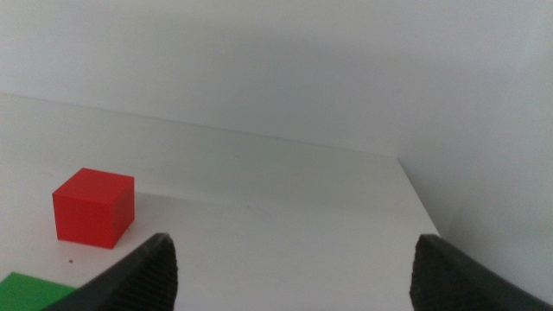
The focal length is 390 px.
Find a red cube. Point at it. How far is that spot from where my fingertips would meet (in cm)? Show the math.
Where the fingertips would meet: pixel (298, 258), depth ≈ 11.9 cm
Red cube: pixel (92, 199), depth ≈ 34.3 cm
Forward = object depth − fingertip depth = 34.3 − 11.9 = 22.4 cm
Right of the fingertips ≈ -16.7 cm
Down from the fingertips ≈ 0.7 cm
Distance = √(forward² + right² + down²) = √(22.4² + (-16.7)² + 0.7²) = 27.9 cm
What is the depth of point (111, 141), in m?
0.53
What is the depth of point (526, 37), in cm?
57.9
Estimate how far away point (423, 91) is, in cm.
61.8
